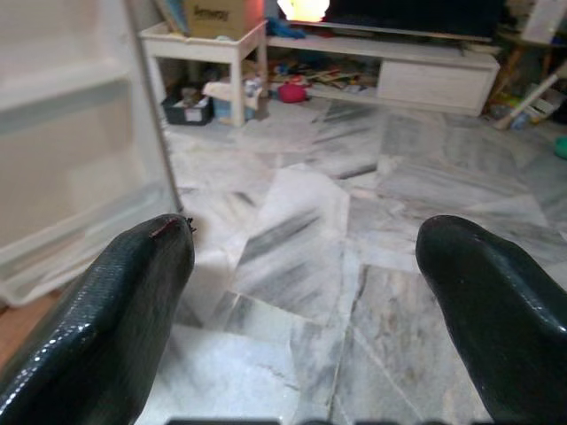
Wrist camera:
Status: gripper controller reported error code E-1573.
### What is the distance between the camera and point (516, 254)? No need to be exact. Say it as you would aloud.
seven centimetres

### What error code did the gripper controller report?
Error code E-1573

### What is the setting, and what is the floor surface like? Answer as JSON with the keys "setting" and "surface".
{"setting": "a room in a home", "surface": "marble floor"}

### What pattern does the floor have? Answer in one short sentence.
The floor has a marbled pattern with grey streaks.

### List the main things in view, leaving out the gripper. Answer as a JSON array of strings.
["marble floor", "cardboard box", "small white table", "low white TV stand", "dark screen", "white panel with ledges"]

